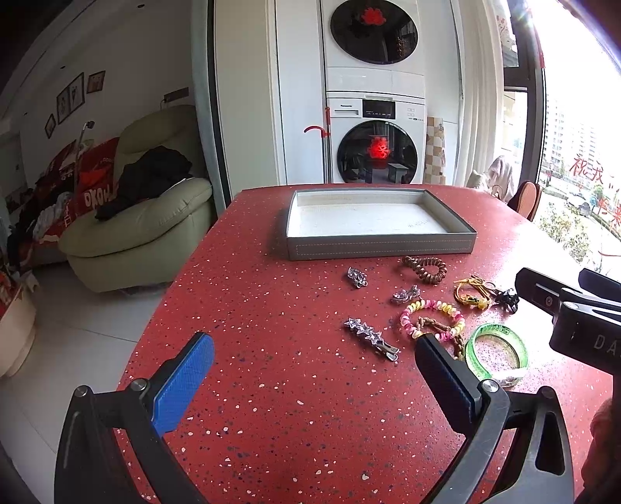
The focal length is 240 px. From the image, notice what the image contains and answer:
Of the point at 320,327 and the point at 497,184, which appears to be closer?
the point at 320,327

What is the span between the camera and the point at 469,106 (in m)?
0.916

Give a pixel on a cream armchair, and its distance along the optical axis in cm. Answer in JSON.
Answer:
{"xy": [148, 217], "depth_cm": 83.4}

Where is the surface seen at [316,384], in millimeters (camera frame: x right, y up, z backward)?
(3, -98, -181)

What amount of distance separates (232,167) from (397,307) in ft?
3.583

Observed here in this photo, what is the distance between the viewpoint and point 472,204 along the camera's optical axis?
0.500 m

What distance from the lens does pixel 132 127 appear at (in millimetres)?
1092

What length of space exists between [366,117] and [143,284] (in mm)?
1502

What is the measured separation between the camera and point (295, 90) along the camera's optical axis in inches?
42.69

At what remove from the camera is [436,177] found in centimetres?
135.9

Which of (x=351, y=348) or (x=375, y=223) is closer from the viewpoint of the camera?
(x=351, y=348)

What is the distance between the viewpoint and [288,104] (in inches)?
44.77

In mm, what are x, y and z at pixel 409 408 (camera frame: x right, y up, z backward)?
(75, -113, -153)

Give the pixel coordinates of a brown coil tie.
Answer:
[425,269]

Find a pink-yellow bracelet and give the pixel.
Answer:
[431, 318]

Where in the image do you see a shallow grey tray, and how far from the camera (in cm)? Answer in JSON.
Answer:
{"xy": [382, 246], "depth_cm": 31.5}

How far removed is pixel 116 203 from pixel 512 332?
4.772ft

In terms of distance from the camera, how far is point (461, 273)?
286 mm

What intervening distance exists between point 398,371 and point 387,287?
0.112 m

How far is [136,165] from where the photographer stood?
961 mm

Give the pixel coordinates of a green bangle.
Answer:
(497, 351)
